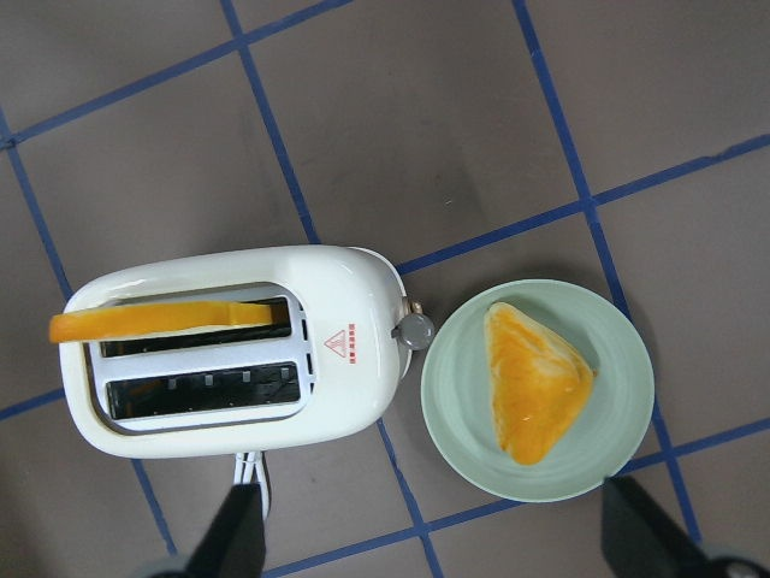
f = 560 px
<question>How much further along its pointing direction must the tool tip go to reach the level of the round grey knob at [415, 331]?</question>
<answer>0.211m</answer>
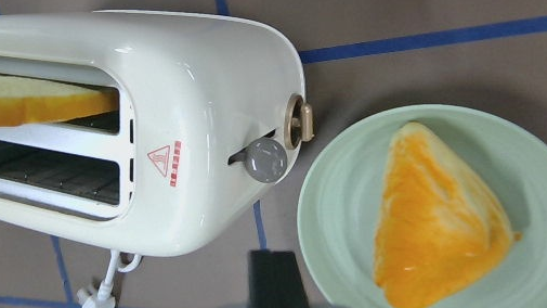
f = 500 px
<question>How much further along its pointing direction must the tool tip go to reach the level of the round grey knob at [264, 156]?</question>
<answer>0.104m</answer>
